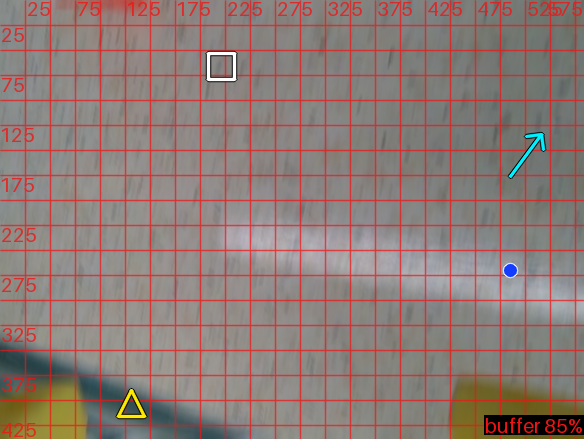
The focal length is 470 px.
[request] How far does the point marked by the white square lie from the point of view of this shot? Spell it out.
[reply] Sixteen centimetres.
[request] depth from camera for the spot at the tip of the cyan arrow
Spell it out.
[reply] Thirteen centimetres.
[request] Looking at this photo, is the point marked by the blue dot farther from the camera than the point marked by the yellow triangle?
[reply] No.
